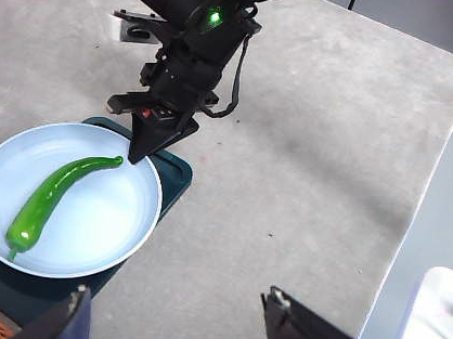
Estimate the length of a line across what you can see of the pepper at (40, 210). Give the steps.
Real span ~ 14.2 cm
Endpoints: (7, 242), (98, 157)
Span in the image = sqrt((98 - 7)**2 + (242 - 157)**2) = 125 px
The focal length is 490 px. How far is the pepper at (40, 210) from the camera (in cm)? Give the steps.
Distance from the camera = focal length * real span / span in the image = 490 * 14.2 / 125 = 55.7 cm
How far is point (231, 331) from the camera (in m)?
0.478
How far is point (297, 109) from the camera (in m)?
0.686
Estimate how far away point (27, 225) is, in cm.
50.1
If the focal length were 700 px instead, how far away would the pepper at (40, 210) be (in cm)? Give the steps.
Distance from the camera = focal length * real span / span in the image = 700 * 14.2 / 125 = 79.5 cm
